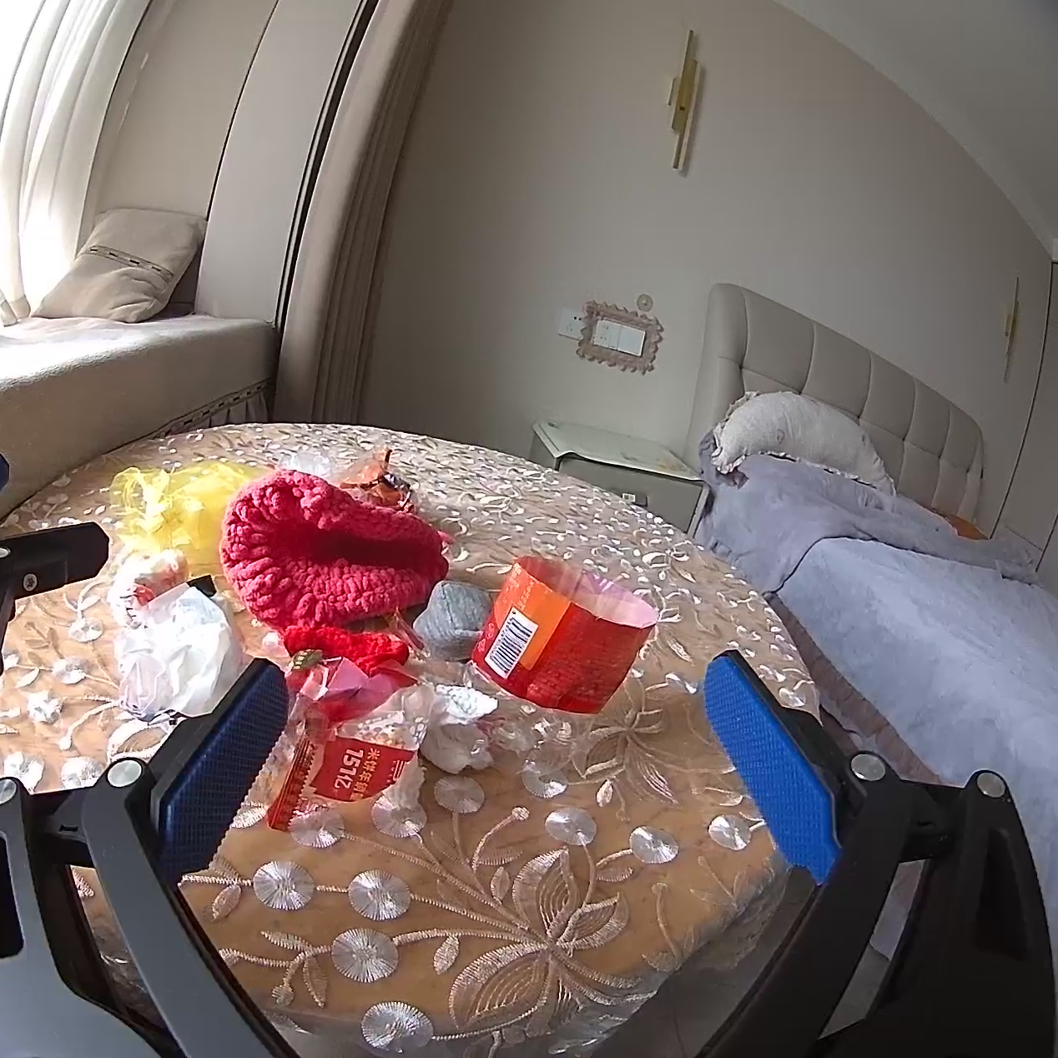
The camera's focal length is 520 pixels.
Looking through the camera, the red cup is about 0.220 metres away.
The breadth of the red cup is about 0.072 metres.
